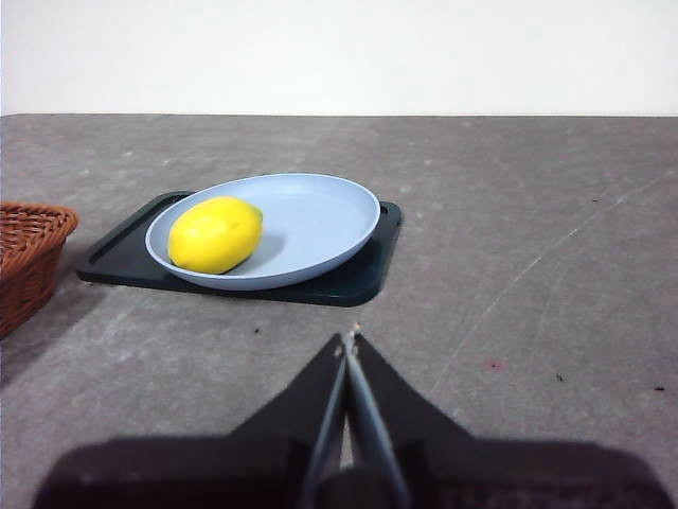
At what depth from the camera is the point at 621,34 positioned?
25.11 inches

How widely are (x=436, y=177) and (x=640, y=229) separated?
0.21 metres

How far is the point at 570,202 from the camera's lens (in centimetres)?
46.7

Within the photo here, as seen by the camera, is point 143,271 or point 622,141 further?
point 622,141

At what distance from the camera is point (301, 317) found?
0.34 metres

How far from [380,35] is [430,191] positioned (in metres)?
0.32

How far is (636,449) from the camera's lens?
238 mm

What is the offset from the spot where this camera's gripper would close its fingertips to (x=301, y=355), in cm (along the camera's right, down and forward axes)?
(-3.1, 3.7, 18.8)

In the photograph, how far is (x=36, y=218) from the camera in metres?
0.38

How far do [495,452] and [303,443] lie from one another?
0.093 ft

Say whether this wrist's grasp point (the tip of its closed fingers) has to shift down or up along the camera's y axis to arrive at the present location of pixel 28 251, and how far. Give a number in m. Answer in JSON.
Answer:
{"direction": "up", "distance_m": 0.030}

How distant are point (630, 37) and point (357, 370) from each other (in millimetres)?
723

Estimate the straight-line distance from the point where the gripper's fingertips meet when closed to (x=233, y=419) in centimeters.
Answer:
17.4

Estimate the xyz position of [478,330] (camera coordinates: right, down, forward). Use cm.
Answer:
(8.8, 5.2, 32.0)

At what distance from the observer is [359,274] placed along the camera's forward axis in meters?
0.37

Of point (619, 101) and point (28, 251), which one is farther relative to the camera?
point (619, 101)

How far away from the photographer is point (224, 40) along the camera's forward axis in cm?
76.1

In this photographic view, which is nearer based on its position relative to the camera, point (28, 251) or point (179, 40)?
point (28, 251)

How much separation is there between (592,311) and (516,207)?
16.1cm

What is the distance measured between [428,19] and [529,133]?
21.6 centimetres

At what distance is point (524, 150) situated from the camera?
1.948 ft

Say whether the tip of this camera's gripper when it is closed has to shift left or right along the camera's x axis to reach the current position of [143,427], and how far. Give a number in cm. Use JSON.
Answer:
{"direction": "left", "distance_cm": 11.6}

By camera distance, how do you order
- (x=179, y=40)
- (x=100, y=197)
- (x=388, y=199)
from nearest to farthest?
1. (x=388, y=199)
2. (x=100, y=197)
3. (x=179, y=40)

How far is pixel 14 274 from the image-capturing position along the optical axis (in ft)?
1.04

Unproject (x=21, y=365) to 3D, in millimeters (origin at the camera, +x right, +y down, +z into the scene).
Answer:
(-218, 75, 320)

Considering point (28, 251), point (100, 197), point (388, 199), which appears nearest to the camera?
point (28, 251)

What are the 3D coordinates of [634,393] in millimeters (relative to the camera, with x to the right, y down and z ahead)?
(160, 79, 267)
